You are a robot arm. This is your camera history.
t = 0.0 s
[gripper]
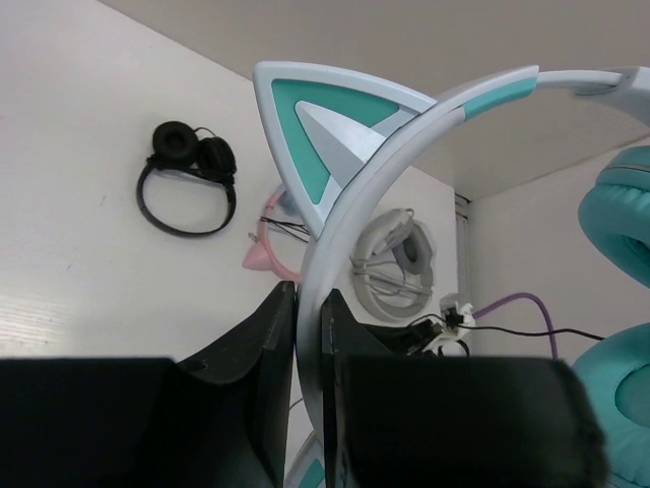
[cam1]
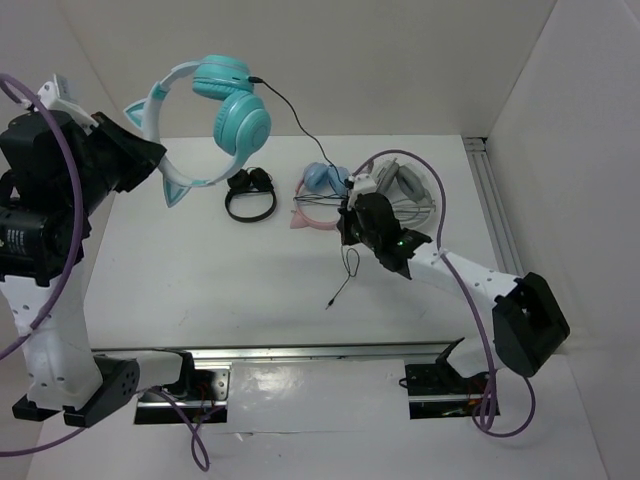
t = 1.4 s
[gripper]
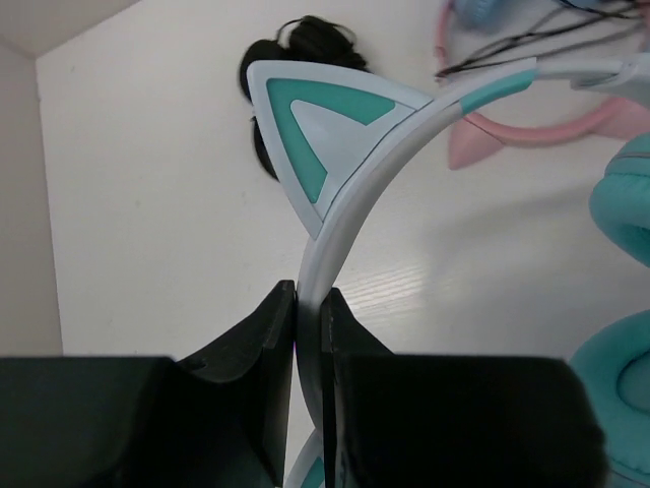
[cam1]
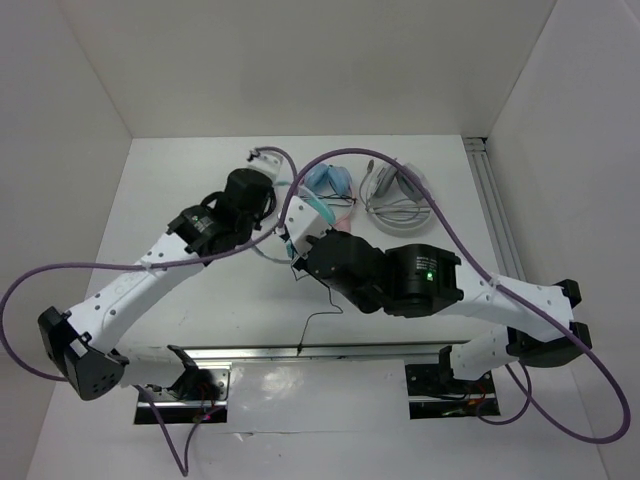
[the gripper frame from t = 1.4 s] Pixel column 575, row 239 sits 35 centimeters from the camera.
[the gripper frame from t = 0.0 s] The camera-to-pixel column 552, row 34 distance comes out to 61 centimeters.
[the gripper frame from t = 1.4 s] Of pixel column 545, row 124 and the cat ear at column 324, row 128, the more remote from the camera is pixel column 545, row 124.
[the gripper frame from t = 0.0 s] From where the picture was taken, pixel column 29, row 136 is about 53 centimeters away.
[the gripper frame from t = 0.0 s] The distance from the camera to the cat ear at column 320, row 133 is 11 centimeters.
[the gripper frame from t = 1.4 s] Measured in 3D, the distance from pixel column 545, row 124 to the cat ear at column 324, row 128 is 33 centimeters.
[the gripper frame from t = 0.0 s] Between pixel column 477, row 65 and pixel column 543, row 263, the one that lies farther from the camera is pixel column 543, row 263.
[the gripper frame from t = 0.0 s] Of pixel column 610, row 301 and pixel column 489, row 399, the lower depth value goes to pixel column 489, row 399.
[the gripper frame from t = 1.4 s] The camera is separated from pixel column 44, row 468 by 3 centimeters.
